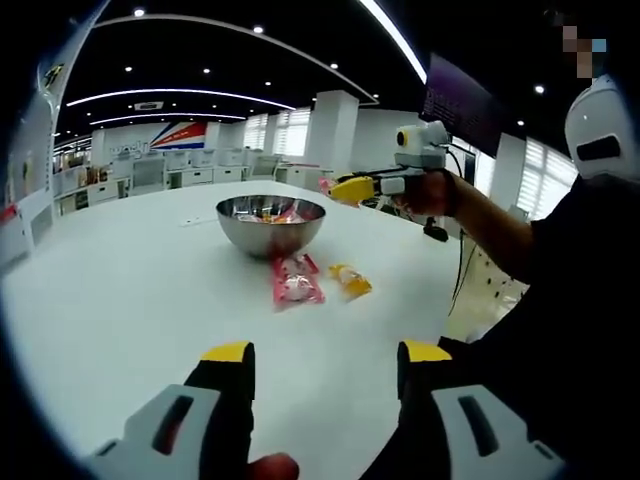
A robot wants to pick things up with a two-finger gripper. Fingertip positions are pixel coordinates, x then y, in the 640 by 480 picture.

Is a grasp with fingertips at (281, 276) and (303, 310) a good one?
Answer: No

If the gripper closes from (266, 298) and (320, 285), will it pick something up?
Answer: Yes

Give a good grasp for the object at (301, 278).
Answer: [[267, 295], [322, 288]]

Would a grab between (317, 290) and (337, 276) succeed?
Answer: No

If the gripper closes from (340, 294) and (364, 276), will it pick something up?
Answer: Yes

